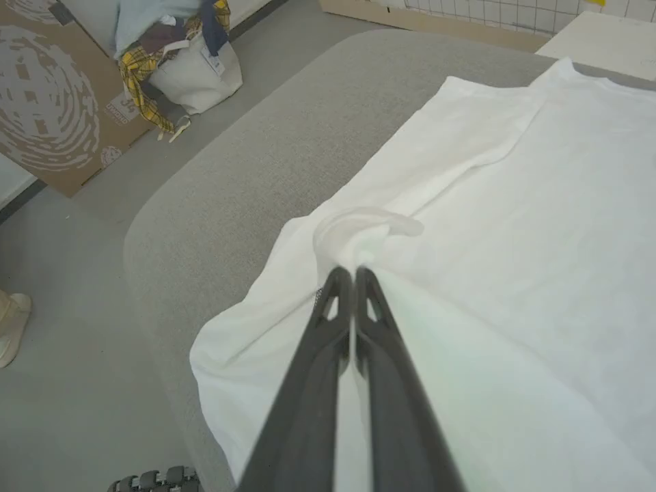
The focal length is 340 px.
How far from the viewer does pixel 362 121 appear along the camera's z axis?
367 millimetres

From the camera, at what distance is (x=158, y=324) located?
1.054 feet

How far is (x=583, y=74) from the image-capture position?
0.304 metres

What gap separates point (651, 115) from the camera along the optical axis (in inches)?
9.56

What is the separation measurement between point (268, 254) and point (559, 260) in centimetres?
22.6

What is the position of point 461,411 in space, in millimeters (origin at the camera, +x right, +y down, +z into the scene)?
(71, 88, 175)

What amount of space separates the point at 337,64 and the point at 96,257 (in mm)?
1238

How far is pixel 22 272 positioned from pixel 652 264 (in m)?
1.965

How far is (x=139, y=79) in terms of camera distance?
124.2cm

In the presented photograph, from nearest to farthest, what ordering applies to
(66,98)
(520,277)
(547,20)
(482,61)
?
(520,277) < (482,61) < (547,20) < (66,98)

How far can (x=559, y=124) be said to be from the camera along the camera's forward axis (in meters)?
0.266

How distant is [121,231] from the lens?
1289 mm

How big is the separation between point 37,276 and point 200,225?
4.843ft

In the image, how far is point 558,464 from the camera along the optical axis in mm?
149

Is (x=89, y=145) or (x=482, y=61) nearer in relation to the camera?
(x=482, y=61)

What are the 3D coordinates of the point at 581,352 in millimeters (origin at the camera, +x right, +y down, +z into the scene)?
(137, 58, 175)

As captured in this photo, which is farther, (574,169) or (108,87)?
(108,87)
